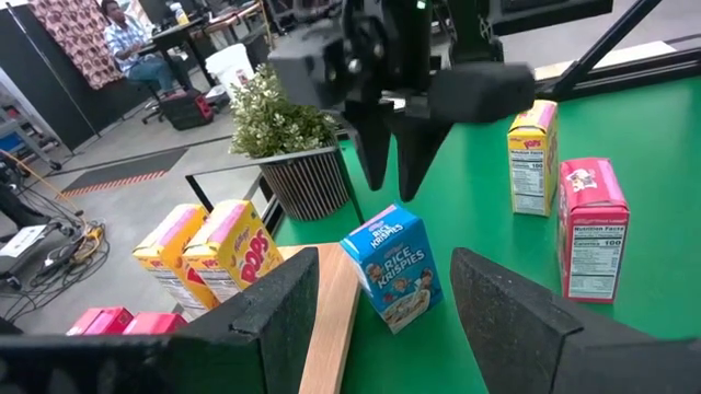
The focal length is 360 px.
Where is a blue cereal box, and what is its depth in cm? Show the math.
Location: (395, 268)
Opposite edges: (362, 285), (430, 249)
Span in pixels = sqrt((430 - 362)**2 + (285 - 249)**2) = 77 px
Actual span ~ 7.7 cm
Distance from the camera = focal length * actual span / span in pixels = 360 * 7.7 / 77 = 36.0 cm
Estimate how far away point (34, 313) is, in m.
2.13
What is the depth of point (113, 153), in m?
4.12
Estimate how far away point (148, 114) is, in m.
4.92
